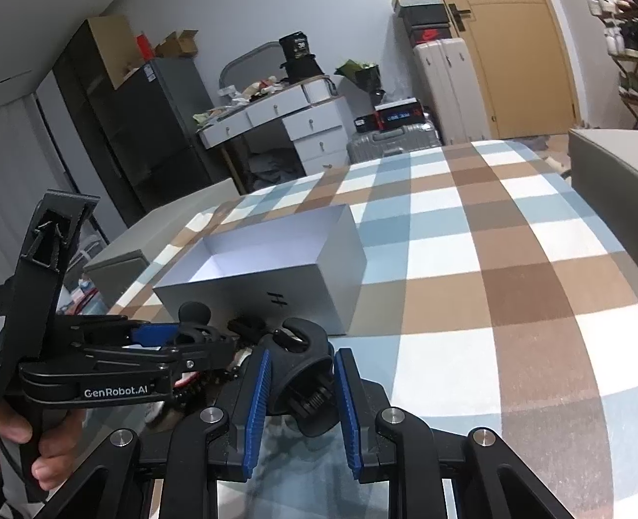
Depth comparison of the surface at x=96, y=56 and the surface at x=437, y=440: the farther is the surface at x=96, y=56.
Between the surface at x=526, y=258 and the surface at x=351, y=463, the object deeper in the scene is the surface at x=526, y=258.
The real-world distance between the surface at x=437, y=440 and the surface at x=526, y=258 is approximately 20.9 centimetres.
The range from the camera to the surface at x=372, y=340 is 20.7 centimetres.
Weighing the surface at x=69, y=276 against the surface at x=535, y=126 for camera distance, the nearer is the surface at x=69, y=276.
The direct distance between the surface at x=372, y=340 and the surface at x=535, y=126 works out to 234.0 centimetres.
